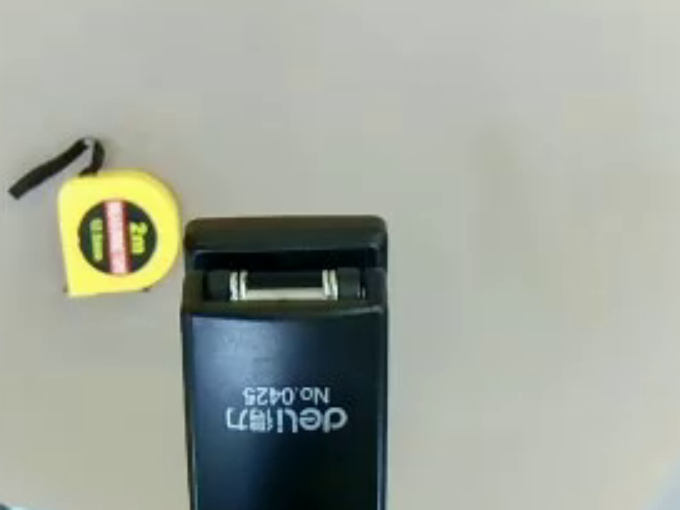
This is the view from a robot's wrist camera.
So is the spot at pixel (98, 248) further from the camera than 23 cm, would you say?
yep
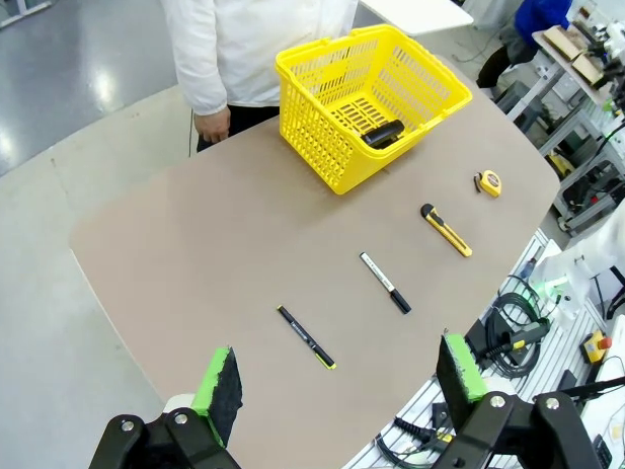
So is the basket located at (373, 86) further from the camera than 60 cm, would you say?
yep
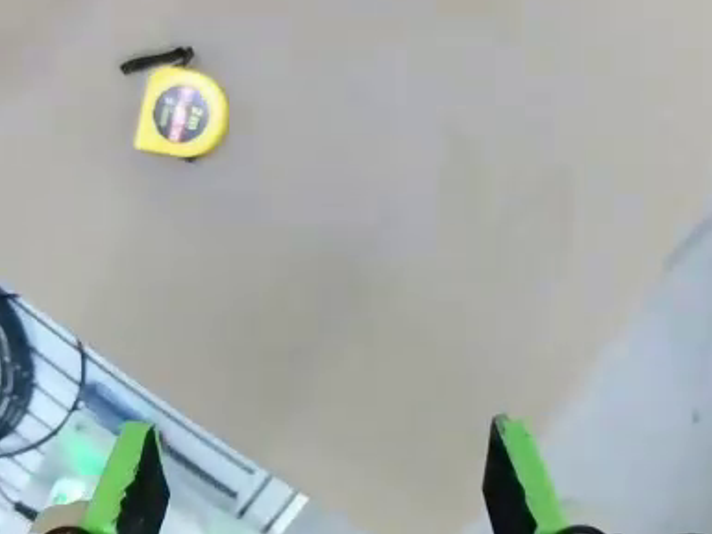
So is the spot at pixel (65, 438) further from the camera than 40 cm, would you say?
yep
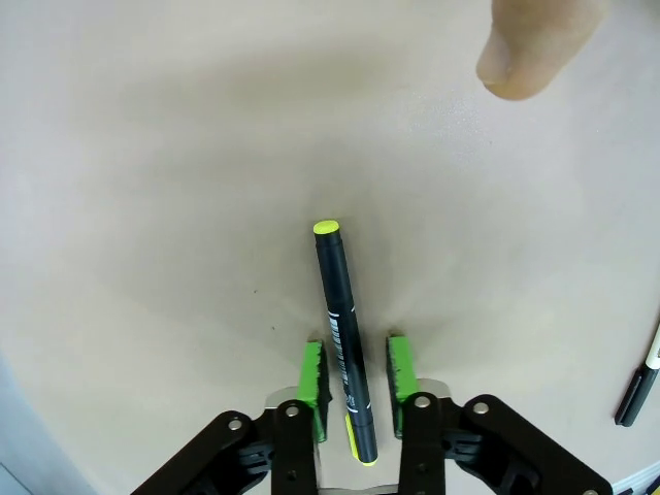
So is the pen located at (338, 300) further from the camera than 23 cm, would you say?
nope
